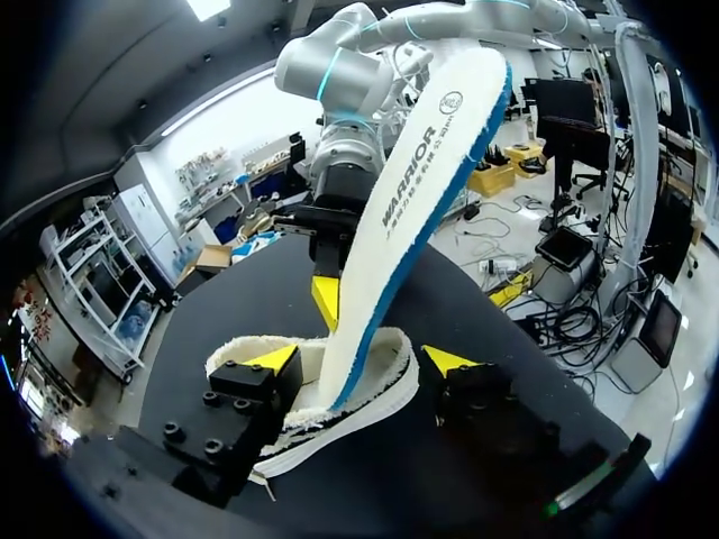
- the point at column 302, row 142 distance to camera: 317.0 centimeters
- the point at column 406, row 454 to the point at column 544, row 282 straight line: 96.7 centimeters
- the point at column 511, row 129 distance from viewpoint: 359.9 centimeters
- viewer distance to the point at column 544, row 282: 78.3 centimeters
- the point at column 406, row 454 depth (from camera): 15.4 centimeters
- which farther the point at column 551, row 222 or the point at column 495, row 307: The point at column 551, row 222
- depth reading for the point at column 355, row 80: 25.1 centimeters
